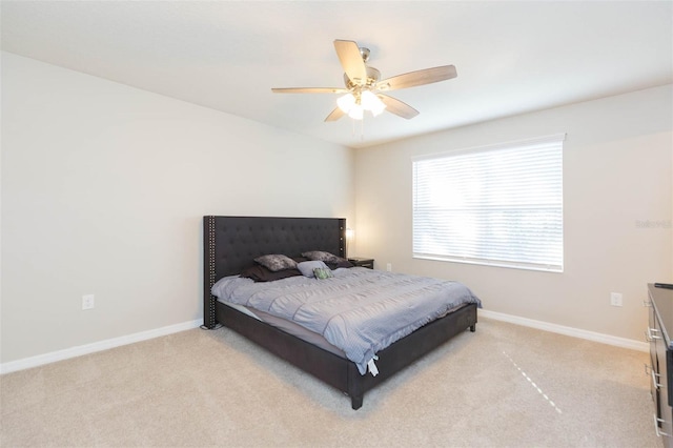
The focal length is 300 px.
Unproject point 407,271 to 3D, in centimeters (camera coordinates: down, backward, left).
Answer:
(75, -472, -111)

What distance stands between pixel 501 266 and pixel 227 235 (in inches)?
134

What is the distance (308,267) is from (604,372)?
9.34ft

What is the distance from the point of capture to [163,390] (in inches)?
86.4

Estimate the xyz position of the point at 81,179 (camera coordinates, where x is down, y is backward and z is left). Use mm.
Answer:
(-405, -2748, 2312)

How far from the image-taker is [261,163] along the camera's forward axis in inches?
160

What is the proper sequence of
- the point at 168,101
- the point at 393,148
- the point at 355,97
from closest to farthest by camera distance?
the point at 355,97 → the point at 168,101 → the point at 393,148

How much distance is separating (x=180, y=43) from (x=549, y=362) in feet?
13.1

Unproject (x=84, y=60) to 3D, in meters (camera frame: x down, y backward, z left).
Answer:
(-1.37, -2.53, 2.10)

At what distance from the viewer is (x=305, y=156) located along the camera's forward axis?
462cm

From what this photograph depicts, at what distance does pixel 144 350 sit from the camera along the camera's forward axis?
2848mm

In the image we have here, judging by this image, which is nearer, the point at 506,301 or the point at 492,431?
the point at 492,431

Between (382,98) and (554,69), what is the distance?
155 centimetres

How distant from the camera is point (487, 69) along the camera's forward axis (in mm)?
2592

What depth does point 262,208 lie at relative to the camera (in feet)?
13.5

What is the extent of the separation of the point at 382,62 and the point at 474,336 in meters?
2.86

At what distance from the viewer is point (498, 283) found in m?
3.84

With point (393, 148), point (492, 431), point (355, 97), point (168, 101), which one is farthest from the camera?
point (393, 148)

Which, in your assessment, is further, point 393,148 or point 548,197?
point 393,148

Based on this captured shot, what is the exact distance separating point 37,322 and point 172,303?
1056 mm

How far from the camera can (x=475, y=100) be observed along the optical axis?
10.6 ft

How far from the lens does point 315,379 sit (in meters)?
2.38

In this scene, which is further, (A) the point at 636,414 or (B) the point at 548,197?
(B) the point at 548,197
